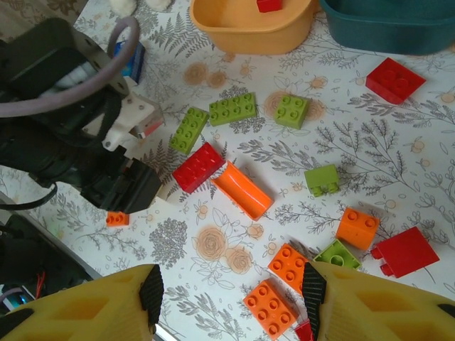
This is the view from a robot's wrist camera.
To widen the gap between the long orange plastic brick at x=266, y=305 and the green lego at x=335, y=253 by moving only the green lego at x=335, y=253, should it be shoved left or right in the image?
right
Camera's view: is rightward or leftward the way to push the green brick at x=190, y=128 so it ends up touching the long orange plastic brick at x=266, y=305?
rightward
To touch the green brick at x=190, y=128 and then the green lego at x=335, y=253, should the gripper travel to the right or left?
right
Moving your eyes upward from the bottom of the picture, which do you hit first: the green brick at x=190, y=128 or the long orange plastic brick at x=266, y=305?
the long orange plastic brick
